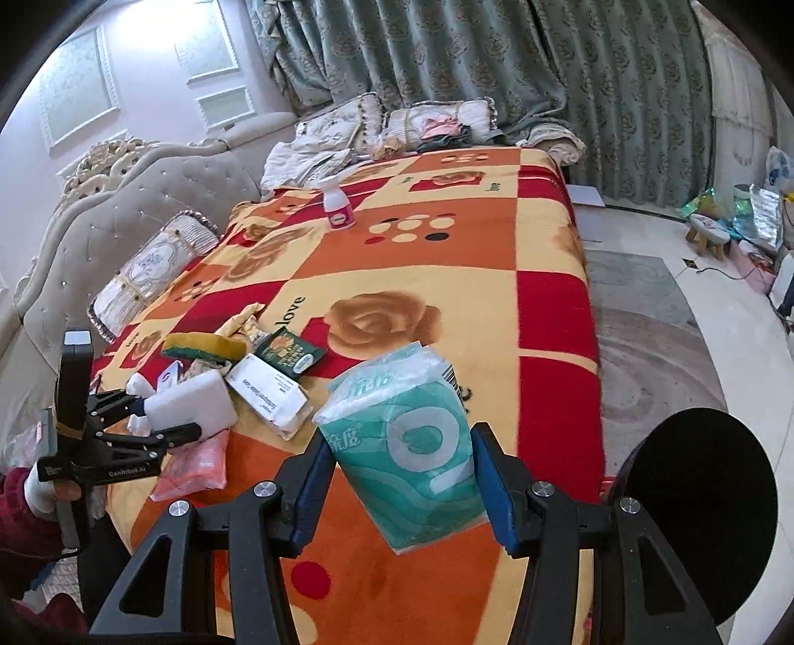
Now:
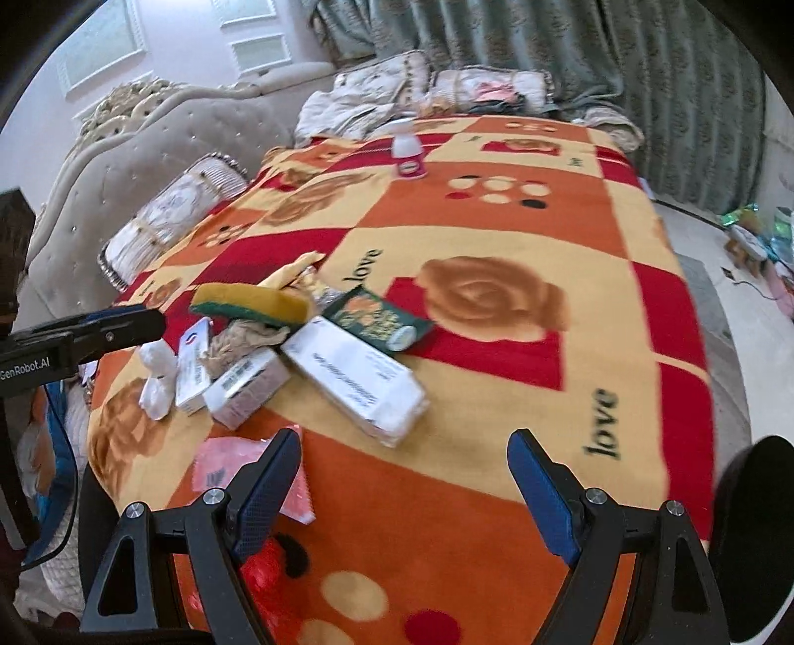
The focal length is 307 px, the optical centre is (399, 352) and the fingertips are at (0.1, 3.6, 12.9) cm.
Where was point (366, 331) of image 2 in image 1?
[281, 361]
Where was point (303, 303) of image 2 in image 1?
[242, 344]
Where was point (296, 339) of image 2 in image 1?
[234, 371]
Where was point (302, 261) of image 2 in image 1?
[247, 311]
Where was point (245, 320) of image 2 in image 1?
[201, 359]
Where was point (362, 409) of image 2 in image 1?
[267, 414]
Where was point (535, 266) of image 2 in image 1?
[421, 293]
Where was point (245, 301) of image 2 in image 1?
[198, 345]
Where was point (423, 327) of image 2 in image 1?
[319, 354]
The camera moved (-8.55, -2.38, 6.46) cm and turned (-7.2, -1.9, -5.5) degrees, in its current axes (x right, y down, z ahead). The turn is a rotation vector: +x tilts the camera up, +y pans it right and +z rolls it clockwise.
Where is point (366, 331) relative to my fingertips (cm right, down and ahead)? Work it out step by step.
In image 1: (281, 361)
Lens distortion: too large to triangulate
Depth by eye: about 24.0 cm
Right of the camera = (x - centre x) * depth / focal length = (366 - 399) * 24.0 / 307 = -2.6 cm
Down from the camera = (y - centre y) * depth / focal length = (331 - 352) * 24.0 / 307 = -1.6 cm
Offset = (right, down, depth) - fingertips = (-2.6, -1.6, 24.0) - (0.1, 3.6, 12.9) = (-2.7, -5.2, 11.1) cm
Between the fingers? no
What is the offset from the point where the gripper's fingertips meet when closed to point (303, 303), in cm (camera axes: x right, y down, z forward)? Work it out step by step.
In image 1: (242, 344)
Lens distortion: too large to triangulate
Depth by eye: about 24.4 cm
Right of the camera: about -8.0 cm
Down from the camera: about -4.1 cm
Offset = (right, down, depth) - fingertips = (-8.0, -4.1, 24.4) - (0.1, 3.6, 12.9) = (-8.1, -7.7, 11.5) cm
Between the fingers? no
